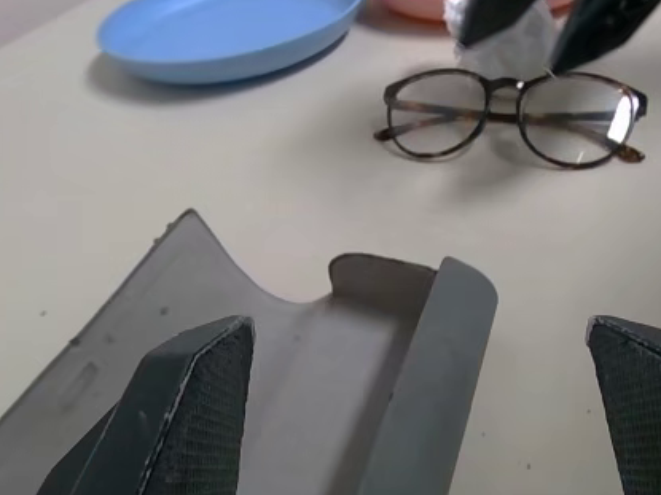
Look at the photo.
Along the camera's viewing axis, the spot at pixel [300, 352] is 8.4 inches out.
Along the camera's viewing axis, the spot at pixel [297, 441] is 7.3 inches out.
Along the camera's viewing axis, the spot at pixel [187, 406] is 2.9 inches out.
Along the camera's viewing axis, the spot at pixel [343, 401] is 7.6 inches out.
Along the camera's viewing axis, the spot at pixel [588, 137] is 11.6 inches out.
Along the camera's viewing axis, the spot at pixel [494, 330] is 8.6 inches out.
